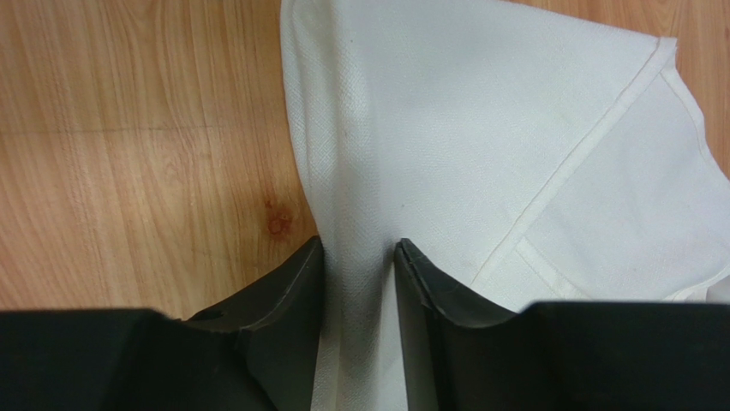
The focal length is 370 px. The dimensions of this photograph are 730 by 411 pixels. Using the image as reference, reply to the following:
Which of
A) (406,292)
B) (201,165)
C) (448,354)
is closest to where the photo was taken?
(448,354)

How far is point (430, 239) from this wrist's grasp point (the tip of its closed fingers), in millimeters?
34

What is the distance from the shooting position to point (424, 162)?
159 millimetres

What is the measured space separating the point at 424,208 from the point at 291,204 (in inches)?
2.22

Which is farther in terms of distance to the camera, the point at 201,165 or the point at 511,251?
the point at 511,251

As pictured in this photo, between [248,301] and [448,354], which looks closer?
[448,354]

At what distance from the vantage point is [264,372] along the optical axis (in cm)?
6.3

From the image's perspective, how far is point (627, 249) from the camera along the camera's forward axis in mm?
221

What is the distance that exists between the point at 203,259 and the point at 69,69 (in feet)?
0.251

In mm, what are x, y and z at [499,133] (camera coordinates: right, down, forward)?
(66, -33, 175)

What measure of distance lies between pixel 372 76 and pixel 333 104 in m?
0.025

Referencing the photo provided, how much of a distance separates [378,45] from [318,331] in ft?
0.372

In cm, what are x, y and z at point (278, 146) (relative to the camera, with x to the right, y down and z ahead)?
(-3.3, -2.2, 14.6)

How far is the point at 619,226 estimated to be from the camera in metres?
0.220

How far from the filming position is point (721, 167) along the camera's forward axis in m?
0.267

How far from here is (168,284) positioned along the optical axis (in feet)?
0.437

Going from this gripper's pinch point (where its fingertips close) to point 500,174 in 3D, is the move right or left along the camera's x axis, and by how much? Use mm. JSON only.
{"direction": "right", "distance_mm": 68}

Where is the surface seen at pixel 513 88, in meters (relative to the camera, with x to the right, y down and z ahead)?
(0.073, -0.054, 0.174)

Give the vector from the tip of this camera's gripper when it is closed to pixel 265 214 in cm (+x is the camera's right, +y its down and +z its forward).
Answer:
(-3.7, -1.3, -0.4)

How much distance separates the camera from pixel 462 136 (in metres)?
0.167

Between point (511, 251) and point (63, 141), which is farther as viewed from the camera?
point (511, 251)

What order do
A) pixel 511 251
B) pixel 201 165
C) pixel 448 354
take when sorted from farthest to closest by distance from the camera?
pixel 511 251 → pixel 201 165 → pixel 448 354

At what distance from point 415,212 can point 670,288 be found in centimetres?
19.3

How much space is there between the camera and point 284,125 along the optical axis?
147 millimetres

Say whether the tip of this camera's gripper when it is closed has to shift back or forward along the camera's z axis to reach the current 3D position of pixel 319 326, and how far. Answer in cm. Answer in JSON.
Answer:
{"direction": "back", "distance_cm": 1.8}

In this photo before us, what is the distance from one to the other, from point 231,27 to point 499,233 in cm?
14.7

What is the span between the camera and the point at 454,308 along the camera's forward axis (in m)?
0.076
